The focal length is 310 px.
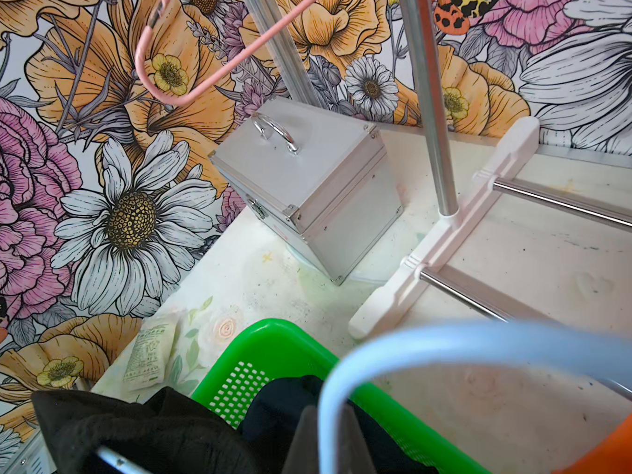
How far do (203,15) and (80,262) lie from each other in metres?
0.456

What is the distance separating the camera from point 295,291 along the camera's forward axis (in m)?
0.505

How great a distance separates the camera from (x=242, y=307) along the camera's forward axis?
1.749 ft

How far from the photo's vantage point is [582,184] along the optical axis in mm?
398

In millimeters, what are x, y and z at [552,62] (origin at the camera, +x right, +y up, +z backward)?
(302, 207, -390)

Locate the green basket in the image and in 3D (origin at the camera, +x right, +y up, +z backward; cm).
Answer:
(276, 326), at (-4.5, -9.7, -36.4)

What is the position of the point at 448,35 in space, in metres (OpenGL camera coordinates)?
(0.193, 0.272, -0.451)

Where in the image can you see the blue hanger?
(494, 337)

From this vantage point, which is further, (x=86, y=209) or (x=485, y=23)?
(x=86, y=209)

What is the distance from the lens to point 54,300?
547 mm

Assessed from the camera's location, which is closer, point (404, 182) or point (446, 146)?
point (446, 146)

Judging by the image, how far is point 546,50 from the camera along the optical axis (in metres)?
0.386

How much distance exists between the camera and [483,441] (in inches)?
11.92

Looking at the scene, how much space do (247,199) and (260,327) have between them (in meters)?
0.220

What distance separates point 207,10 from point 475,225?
567 mm

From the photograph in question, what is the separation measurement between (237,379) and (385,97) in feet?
1.758

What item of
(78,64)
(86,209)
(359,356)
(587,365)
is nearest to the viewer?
(587,365)

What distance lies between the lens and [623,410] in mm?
271

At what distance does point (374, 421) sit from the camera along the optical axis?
308 millimetres
